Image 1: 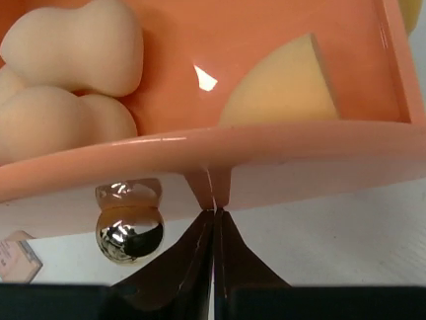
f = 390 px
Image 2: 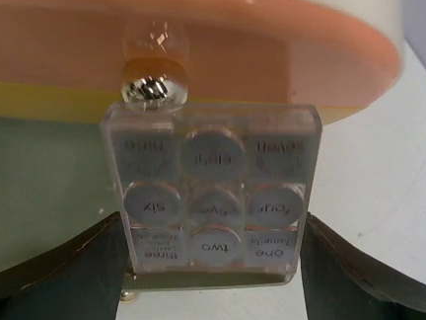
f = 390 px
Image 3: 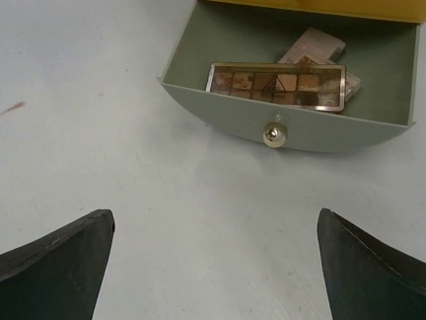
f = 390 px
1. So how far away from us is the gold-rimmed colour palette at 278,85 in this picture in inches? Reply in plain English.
Looking through the camera, the gold-rimmed colour palette at 278,85 is about 14.4 inches away.
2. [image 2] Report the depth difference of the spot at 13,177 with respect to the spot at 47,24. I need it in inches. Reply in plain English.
Relative to the spot at 47,24, the spot at 13,177 is further back by 6.0 inches.
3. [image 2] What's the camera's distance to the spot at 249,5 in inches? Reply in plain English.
From where the picture was taken, the spot at 249,5 is about 3.5 inches away.
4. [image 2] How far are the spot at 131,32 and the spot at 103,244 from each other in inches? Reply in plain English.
Straight-line distance, the spot at 131,32 to the spot at 103,244: 2.3 inches.
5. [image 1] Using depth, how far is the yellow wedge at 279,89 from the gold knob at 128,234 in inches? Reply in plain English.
The distance from the yellow wedge at 279,89 to the gold knob at 128,234 is 2.6 inches.
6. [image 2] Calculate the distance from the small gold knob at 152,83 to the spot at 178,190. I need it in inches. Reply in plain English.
Taking depth into account, the small gold knob at 152,83 and the spot at 178,190 are 1.2 inches apart.
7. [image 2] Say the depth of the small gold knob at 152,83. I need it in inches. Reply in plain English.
The range from the camera to the small gold knob at 152,83 is 4.2 inches.
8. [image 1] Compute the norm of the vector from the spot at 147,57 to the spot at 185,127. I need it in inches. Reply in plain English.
The spot at 147,57 and the spot at 185,127 are 1.6 inches apart.
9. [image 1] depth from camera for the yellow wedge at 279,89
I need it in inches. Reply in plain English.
The distance from the camera to the yellow wedge at 279,89 is 4.2 inches.
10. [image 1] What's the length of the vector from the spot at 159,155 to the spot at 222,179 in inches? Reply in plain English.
Straight-line distance, the spot at 159,155 to the spot at 222,179: 0.9 inches.
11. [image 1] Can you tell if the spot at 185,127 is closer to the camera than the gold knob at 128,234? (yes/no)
No.
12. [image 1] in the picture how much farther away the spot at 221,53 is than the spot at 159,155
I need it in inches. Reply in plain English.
The spot at 221,53 is farther from the camera than the spot at 159,155 by 3.1 inches.
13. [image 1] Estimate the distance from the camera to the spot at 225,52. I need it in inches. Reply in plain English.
The distance from the camera to the spot at 225,52 is 6.4 inches.
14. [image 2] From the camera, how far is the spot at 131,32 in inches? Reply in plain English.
The spot at 131,32 lies at roughly 3.8 inches from the camera.
